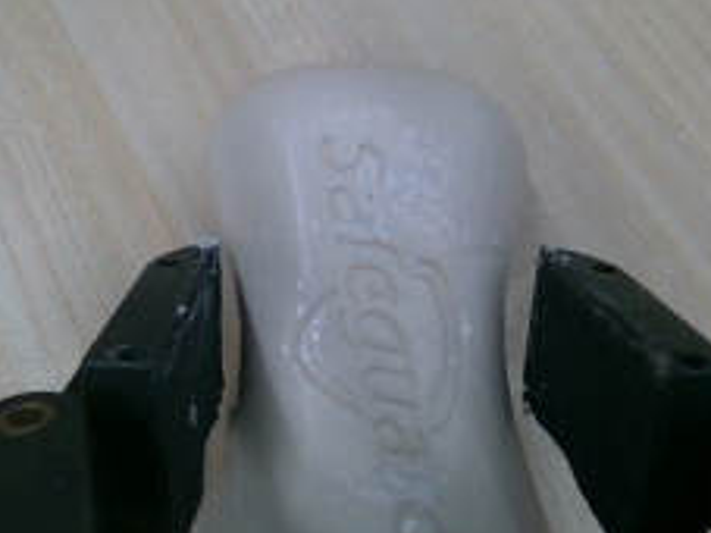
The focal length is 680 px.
**How far is the white soap bar at x=374, y=340 from where the picture was taken? Round it.**
roughly 3 inches

**how far away is the surface at x=377, y=36 from the white soap bar at x=374, y=340
Round it.**
roughly 3 inches

**Give me the depth of the surface at x=515, y=48. Round it.**
roughly 6 inches

**Answer this for the image: the surface at x=342, y=264 closer to the camera than the surface at x=180, y=217?**
yes

